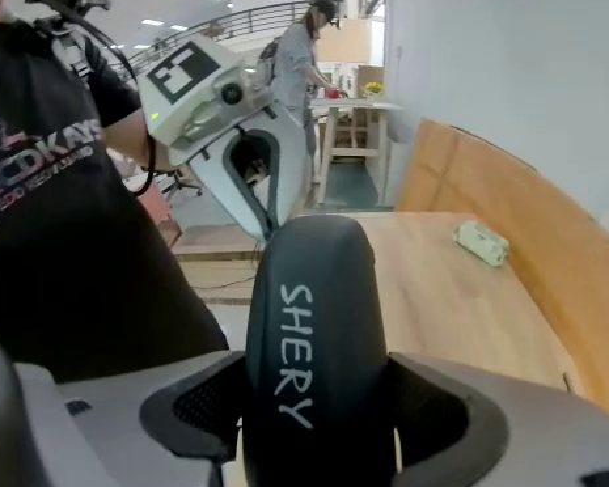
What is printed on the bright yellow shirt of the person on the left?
The shirt on the left is black, not yellow, and it has pale lettering on it that is only partly readable.
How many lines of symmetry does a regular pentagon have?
A regular pentagon has five lines of symmetry.
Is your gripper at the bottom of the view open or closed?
It is partly open, with its jaws closed around a dark object.
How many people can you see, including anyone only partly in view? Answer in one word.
Two
Please tell me the depth of the case at (313, 356) as seen from the camera. I need it in centimetres.
8.1 centimeters.
